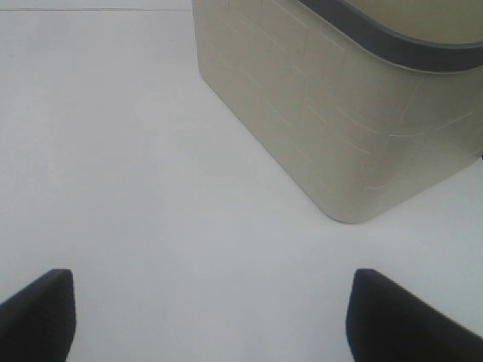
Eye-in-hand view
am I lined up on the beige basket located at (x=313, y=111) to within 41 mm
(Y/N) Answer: N
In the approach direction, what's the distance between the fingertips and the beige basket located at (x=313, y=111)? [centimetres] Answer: about 25.8 cm
